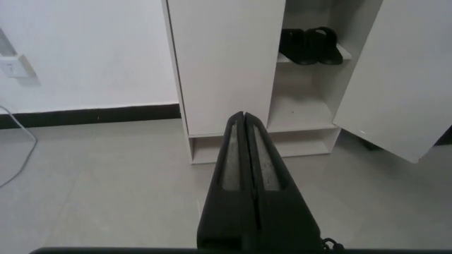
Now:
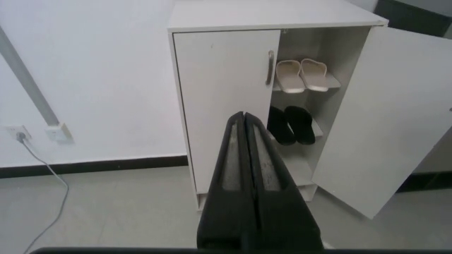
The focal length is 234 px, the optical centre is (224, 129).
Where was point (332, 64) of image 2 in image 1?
out of view
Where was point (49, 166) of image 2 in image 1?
[13, 116]
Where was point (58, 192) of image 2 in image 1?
[24, 145]
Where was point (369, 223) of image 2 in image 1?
[406, 178]
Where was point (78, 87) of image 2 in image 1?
out of view
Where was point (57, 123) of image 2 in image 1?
[13, 54]
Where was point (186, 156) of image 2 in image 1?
[177, 105]
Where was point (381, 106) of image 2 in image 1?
out of view
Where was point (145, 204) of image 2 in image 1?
[127, 159]
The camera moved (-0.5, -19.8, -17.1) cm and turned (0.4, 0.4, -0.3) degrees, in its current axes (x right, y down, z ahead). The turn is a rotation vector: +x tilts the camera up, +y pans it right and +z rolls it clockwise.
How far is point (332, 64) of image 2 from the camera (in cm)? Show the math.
Match in image 1: out of view, so can't triangulate
Depth by eye ≈ 67.8 cm
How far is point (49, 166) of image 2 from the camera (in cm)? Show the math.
Match in image 1: (13, 116)
Lens distortion: small
With the camera's turn undone = (13, 116) rotated by (-0.4, -0.4, 0.3) degrees = (10, 116)
Shift in y = 116 − 166 = -50 px
Pixels from centre = 116 − 129 = -13 px
Depth = (focal length × move down − pixels from centre × move ahead) ÷ shift = (234 × (-19.8) − (-13) × (-17.1)) ÷ (-50) = (-4633.2 − 222.3) ÷ (-50) = -4855.5 ÷ (-50) = 97.1 cm
